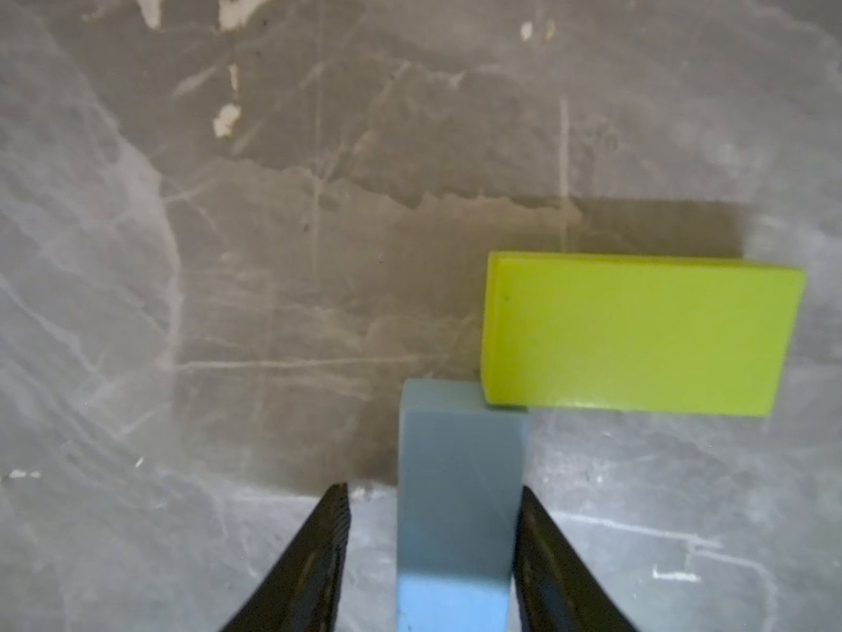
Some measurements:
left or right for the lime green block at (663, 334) Right.
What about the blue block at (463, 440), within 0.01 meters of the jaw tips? No.
